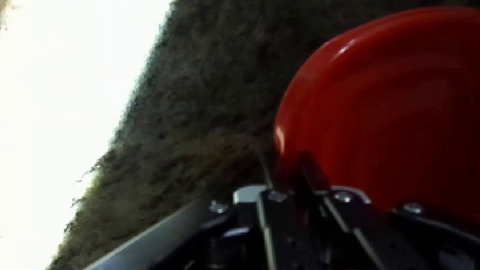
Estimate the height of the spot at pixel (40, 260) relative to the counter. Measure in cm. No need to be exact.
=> The spot at pixel (40, 260) is 0 centimetres above the counter.
